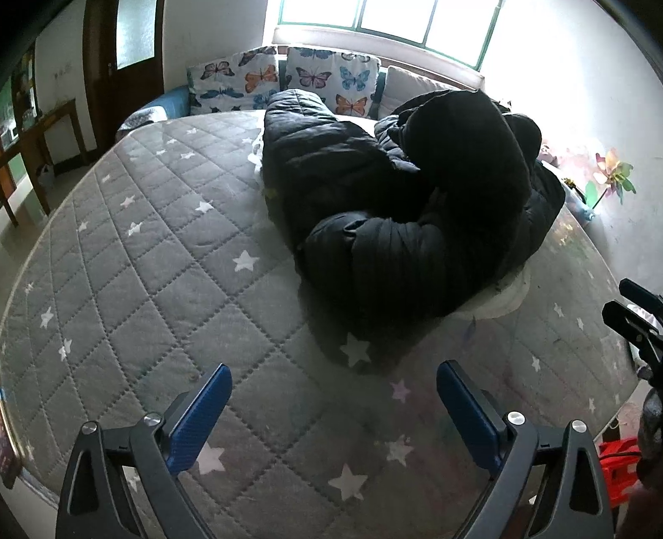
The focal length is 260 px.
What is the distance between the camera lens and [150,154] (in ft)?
1.120

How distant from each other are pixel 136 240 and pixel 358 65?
2.063 metres

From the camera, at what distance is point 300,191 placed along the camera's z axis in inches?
9.32

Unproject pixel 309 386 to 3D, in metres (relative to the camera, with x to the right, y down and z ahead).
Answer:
(-0.014, 0.074, 0.154)

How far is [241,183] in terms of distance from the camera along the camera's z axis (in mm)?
290

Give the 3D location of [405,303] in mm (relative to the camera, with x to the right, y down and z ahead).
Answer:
(45, 20, 151)

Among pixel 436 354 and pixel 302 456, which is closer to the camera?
pixel 302 456

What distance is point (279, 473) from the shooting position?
115 mm

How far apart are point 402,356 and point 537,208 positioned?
0.268m

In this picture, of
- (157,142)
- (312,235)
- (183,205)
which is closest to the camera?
(312,235)

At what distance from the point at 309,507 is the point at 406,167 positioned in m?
0.288

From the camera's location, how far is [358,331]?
186 millimetres

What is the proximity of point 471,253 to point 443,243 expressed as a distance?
2.2 centimetres

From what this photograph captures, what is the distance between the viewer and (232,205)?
0.259 meters

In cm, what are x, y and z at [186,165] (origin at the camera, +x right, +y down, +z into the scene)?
(-20.8, -15.5, 31.4)

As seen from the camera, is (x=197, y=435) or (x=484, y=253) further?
(x=484, y=253)

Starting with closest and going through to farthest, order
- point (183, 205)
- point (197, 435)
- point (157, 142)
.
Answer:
point (197, 435) → point (183, 205) → point (157, 142)

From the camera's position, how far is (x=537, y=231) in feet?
0.802

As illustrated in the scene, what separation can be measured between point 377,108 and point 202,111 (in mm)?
1363

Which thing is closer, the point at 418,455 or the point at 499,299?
the point at 418,455

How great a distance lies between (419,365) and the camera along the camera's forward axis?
174 mm

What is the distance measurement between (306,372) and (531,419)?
200 millimetres

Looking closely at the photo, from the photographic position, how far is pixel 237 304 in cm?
18.5
